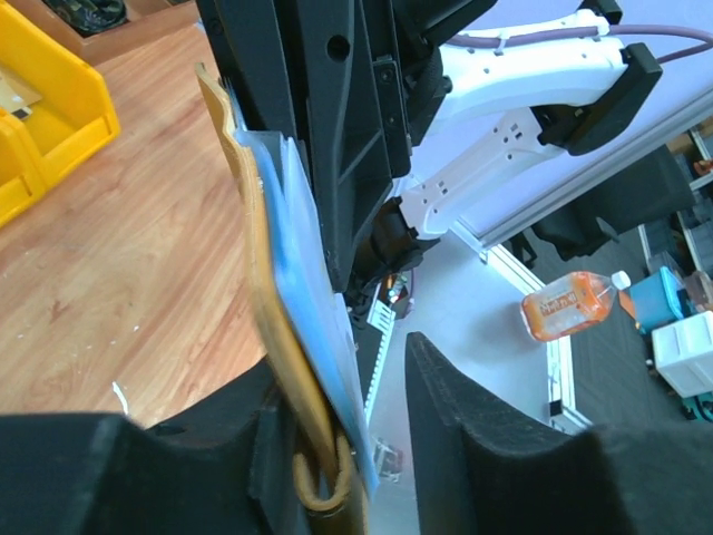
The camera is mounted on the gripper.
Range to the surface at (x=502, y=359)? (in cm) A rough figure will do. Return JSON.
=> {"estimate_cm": 86}
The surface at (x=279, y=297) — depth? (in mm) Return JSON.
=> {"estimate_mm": 87}
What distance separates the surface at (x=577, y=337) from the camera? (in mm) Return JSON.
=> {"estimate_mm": 2999}
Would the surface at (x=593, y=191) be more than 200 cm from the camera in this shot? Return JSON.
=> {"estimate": true}
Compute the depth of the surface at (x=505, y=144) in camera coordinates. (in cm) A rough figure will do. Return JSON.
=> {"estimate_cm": 51}
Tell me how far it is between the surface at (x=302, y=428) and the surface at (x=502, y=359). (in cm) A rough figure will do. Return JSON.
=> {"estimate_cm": 82}
